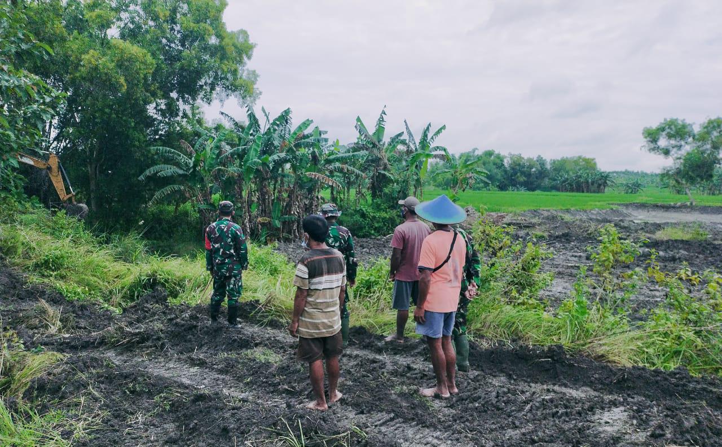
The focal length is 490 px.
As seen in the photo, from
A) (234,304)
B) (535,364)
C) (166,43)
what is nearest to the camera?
(535,364)

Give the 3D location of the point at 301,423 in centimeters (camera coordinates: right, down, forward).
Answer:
(-45, 151, 374)

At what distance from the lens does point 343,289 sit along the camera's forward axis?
4.40 m

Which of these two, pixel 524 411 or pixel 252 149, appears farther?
pixel 252 149

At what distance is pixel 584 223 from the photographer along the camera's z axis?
2264 centimetres

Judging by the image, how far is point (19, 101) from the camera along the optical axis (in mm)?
9234

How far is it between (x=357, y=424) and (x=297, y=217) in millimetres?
11942

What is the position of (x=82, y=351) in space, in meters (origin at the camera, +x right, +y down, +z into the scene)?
(-3.20, 1.47, 5.69)

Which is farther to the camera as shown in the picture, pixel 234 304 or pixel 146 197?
pixel 146 197

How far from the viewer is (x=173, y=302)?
7.65m

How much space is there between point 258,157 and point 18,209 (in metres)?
6.02

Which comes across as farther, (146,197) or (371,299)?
(146,197)

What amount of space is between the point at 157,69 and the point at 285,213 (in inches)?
246

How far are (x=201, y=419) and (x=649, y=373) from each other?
4.10 m

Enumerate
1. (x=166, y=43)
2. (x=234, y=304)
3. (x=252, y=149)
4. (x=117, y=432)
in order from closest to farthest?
(x=117, y=432), (x=234, y=304), (x=252, y=149), (x=166, y=43)

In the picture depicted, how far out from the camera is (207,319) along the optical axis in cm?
665

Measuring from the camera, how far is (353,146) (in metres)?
19.6

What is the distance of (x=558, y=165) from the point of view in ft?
233

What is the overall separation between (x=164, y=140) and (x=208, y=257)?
11.4 metres

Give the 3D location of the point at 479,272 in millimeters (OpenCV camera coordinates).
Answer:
(1113, 465, 4660)

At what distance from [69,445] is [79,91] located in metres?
14.3

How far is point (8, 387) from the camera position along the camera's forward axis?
4.33 metres

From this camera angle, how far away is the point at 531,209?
29.3 m
